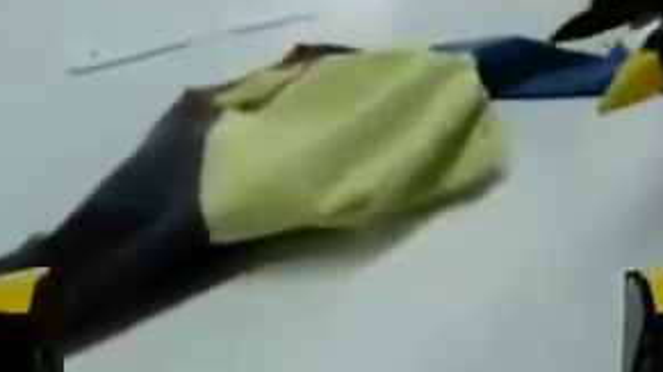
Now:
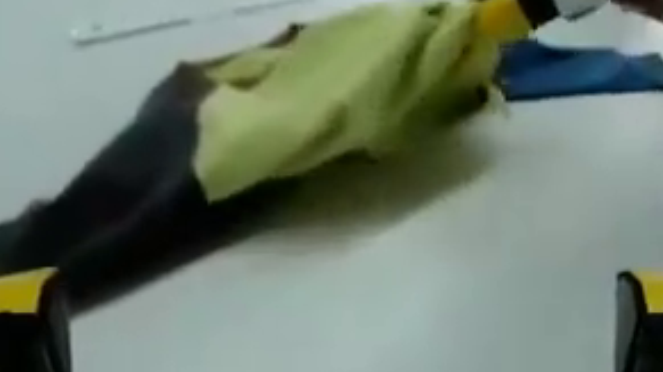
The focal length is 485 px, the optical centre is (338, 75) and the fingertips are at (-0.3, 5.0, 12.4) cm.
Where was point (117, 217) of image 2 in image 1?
[119, 244]
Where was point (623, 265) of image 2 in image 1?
[630, 266]
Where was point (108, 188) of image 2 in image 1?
[109, 217]
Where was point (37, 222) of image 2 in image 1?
[36, 255]
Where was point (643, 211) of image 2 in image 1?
[648, 211]
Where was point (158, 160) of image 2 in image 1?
[161, 189]
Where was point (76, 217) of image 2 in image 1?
[76, 247]
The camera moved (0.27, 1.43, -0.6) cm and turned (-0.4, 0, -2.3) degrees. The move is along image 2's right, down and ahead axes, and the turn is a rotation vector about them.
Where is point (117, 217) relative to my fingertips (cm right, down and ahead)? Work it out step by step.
In image 1: (119, 244)
Lens distortion: too large to triangulate
Depth by eye ≈ 21.8 cm
Right of the camera ≈ -11.1 cm
Down from the camera ≈ 7.1 cm
From the fingertips = (right, down, depth) − fingertips = (-11.1, 7.1, 21.8) − (-0.3, 5.0, 12.4) = (-10.8, 2.1, 9.4) cm
Between the fingers? no
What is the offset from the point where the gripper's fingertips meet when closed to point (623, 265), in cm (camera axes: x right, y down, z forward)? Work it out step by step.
In image 1: (630, 266)
Lens distortion: too large to triangulate
Depth by eye ≈ 22.9 cm
Right of the camera ≈ 16.5 cm
Down from the camera ≈ 11.0 cm
From the fingertips = (right, down, depth) − fingertips = (16.5, 11.0, 22.9) − (-0.3, 5.0, 12.4) = (16.8, 6.0, 10.5) cm
Between the fingers? no
